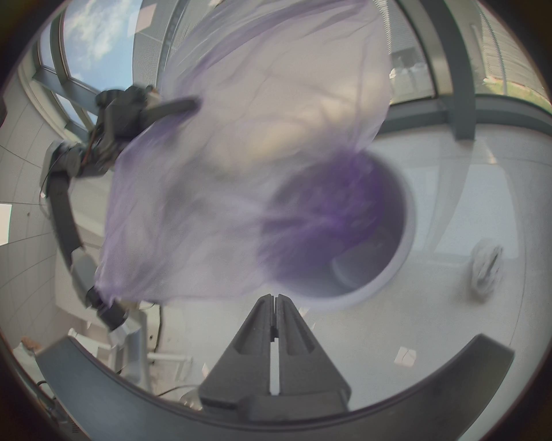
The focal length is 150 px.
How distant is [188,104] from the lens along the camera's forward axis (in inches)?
4.40

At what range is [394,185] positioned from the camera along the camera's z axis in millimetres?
148

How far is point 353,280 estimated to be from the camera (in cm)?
32.2

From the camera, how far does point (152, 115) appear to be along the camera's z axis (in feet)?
0.36

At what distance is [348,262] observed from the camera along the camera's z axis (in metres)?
0.34

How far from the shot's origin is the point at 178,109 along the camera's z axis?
0.370ft

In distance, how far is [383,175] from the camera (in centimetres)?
16.3
